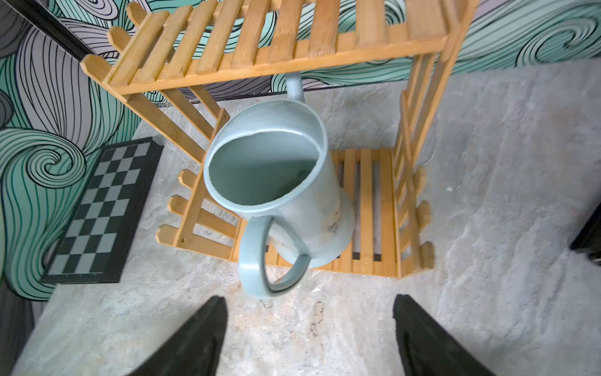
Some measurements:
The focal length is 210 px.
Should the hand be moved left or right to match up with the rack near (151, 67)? Left
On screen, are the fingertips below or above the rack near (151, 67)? Below
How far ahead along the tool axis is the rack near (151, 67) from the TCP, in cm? 15.8 centimetres
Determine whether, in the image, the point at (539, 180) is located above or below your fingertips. Above
